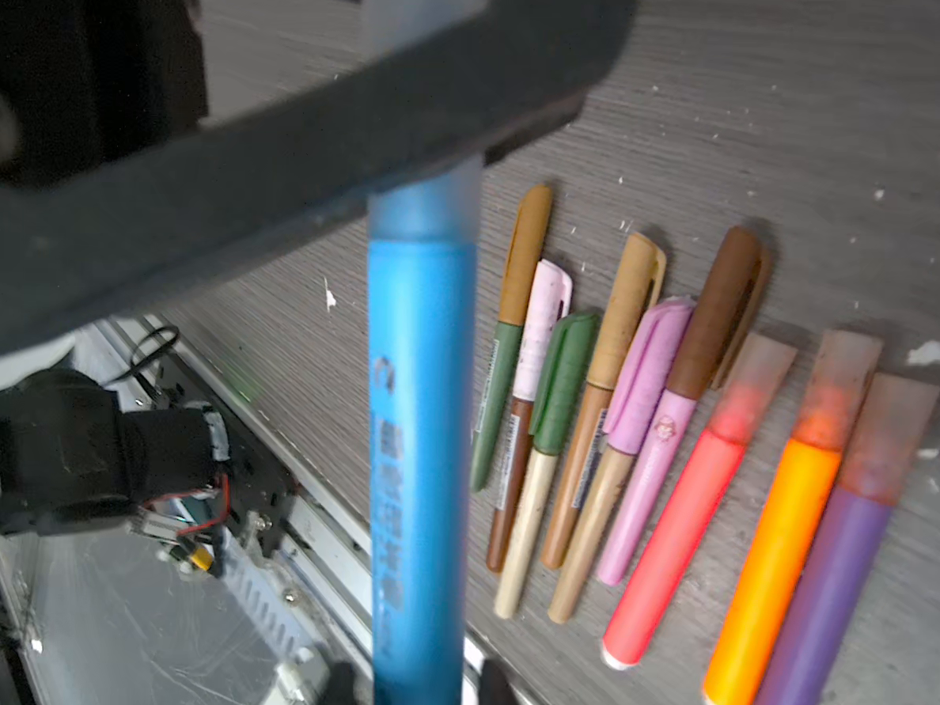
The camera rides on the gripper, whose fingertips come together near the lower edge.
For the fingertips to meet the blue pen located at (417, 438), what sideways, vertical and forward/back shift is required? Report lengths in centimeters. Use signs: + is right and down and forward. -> +0.0, -5.1, -0.4
